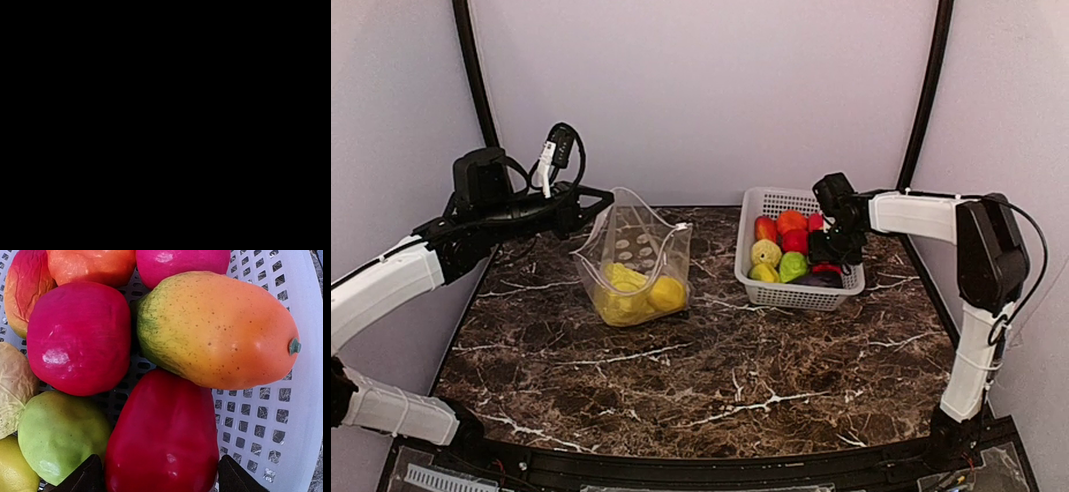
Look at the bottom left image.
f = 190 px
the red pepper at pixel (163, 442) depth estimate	8.4 cm
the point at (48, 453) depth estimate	8.5 cm
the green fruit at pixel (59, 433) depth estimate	8.9 cm
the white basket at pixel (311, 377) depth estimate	6.3 cm
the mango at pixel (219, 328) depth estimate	5.9 cm
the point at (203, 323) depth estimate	6.2 cm
